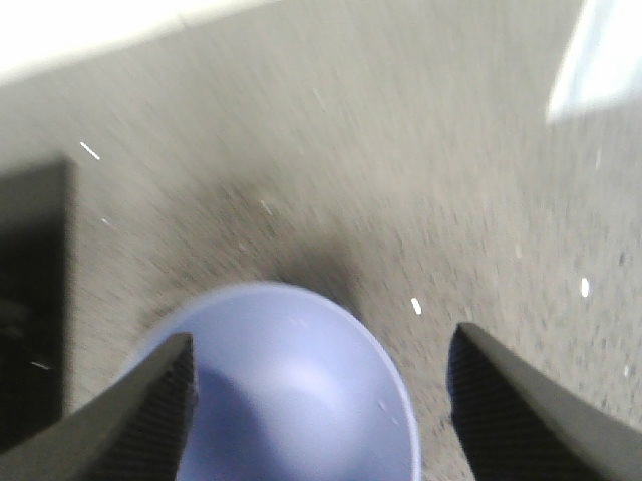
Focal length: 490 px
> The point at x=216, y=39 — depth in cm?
42.8 cm
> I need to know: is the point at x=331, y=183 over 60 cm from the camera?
No
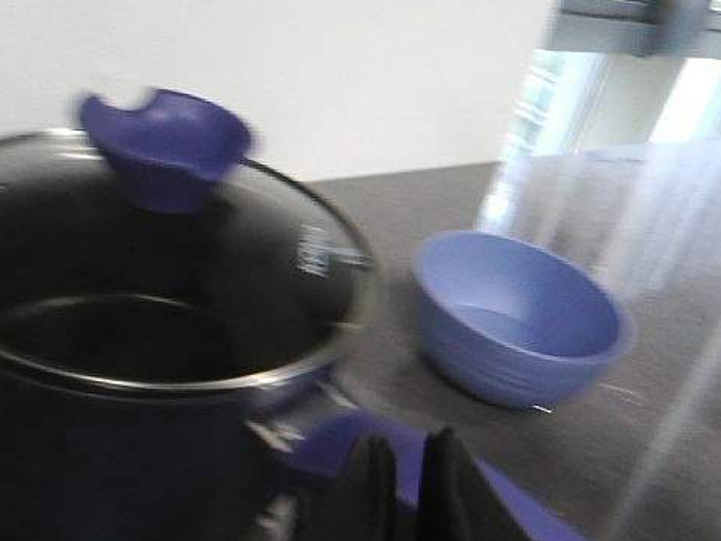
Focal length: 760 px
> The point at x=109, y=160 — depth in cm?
25.6 cm
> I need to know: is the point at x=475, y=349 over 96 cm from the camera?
No
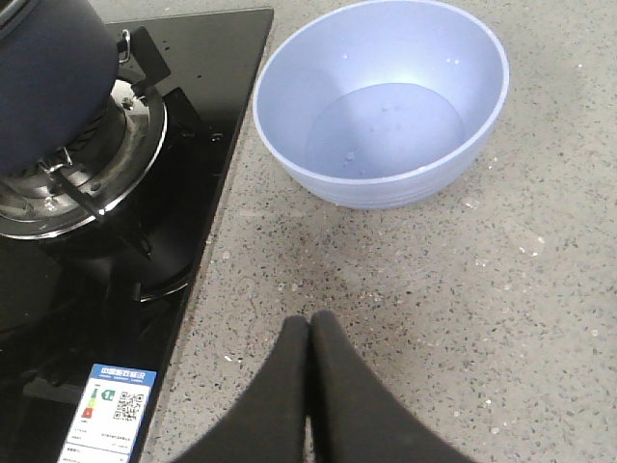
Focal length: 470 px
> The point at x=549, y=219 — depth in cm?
28.7 cm
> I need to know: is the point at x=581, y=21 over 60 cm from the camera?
No
